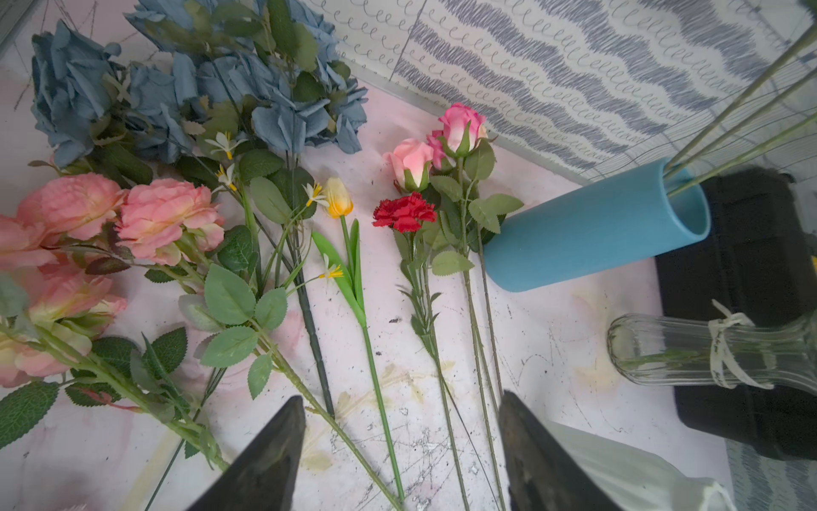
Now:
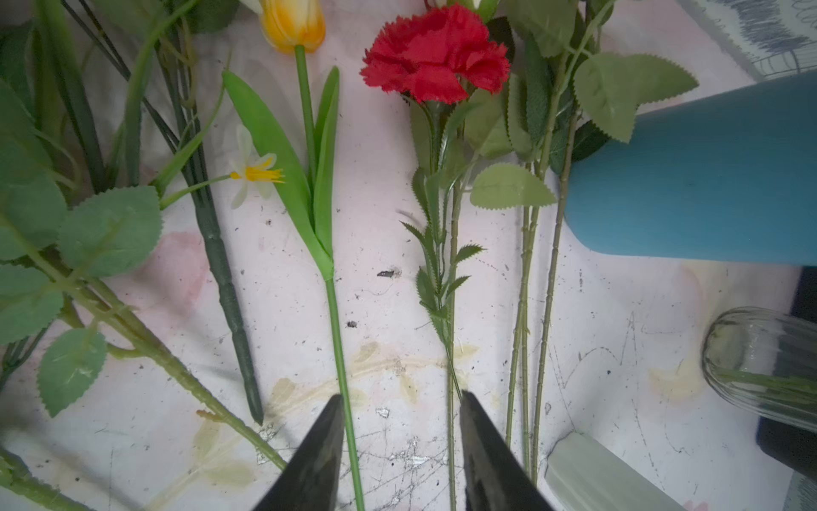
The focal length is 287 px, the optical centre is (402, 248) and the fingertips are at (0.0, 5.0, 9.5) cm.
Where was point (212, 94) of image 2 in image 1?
[307, 243]
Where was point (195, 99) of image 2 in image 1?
[300, 246]
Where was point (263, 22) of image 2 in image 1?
[328, 209]
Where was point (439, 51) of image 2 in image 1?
[406, 211]
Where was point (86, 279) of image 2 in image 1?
[264, 331]
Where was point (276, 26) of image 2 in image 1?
[334, 210]
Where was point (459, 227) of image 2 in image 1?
[429, 288]
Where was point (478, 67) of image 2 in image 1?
[423, 215]
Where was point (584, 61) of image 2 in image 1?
[469, 203]
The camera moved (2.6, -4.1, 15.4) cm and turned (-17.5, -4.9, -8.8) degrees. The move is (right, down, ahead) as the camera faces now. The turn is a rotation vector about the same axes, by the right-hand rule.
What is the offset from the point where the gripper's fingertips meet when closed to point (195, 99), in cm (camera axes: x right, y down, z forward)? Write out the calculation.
In image 1: (300, 246)
Lens distortion: small
Without the rotation = (300, 246) rotated by (17.5, 4.9, 8.8) degrees = (330, 142)
Parallax in x = 330 - 195 = 135 px
Pixels from centre = 330 - 402 = -72 px
Depth = (focal length · move right - pixels from centre · move ahead) / parallax = (287 · 2.6 - (-72) · 15.4) / 135 = (746.2 - (-1108.8)) / 135 = 1855 / 135 = 13.7 cm
Right of the camera ≈ -9.9 cm
Down from the camera ≈ -6.8 cm
Offset = (right, down, depth) - fingertips = (-9.9, -6.8, 13.7) - (0.0, 5.0, 9.5) = (-9.9, -11.8, 4.2) cm
Would the fingertips close on that exact spot? no
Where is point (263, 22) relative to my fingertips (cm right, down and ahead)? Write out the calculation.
In image 1: (328, 209)
Lens distortion: small
Without the rotation = (328, 209) rotated by (17.5, 4.9, 8.8) degrees = (362, 104)
Parallax in x = 362 - 263 = 99 px
Pixels from centre = 362 - 402 = -40 px
Depth = (focal length · move right - pixels from centre · move ahead) / parallax = (287 · 2.6 - (-40) · 15.4) / 99 = (746.2 - (-616)) / 99 = 1362.2 / 99 = 13.8 cm
Right of the camera ≈ -6.7 cm
Down from the camera ≈ -10.2 cm
Offset = (right, down, depth) - fingertips = (-6.7, -10.2, 13.8) - (0.0, 5.0, 9.5) = (-6.7, -15.2, 4.3) cm
Would the fingertips close on that exact spot? no
